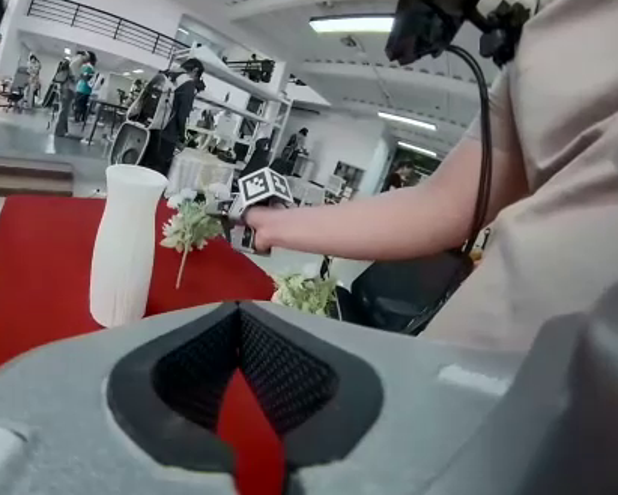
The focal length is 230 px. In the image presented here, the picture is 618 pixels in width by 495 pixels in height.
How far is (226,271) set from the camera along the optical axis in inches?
21.22

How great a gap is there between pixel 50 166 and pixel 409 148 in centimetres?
691.5

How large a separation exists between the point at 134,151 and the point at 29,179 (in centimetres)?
134.6

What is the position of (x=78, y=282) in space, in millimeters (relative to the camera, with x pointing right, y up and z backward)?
(-390, -90, -279)

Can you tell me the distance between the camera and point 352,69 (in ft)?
10.456

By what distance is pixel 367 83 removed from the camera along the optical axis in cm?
365.8

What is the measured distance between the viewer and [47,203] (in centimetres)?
34.8

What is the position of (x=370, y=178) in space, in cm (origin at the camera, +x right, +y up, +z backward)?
(150.4, 156.9, -533.6)

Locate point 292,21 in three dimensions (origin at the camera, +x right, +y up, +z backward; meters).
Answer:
(-0.007, 3.022, -2.186)

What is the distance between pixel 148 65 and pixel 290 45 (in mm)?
6074

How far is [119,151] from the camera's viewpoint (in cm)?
127.2

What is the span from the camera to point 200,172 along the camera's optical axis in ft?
5.804

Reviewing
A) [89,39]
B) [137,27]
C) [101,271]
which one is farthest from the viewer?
[137,27]

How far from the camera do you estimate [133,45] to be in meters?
3.940

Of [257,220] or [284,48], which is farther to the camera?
[284,48]

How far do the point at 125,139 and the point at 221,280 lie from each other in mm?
1680

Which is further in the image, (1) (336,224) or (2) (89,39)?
(2) (89,39)

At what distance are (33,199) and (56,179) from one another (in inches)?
80.93

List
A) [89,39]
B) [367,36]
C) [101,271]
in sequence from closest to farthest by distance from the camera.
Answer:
[101,271] < [367,36] < [89,39]

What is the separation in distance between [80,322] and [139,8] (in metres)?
9.141

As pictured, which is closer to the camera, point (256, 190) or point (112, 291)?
point (112, 291)

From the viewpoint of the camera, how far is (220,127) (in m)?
2.545

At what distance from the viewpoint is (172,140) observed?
4.644 feet
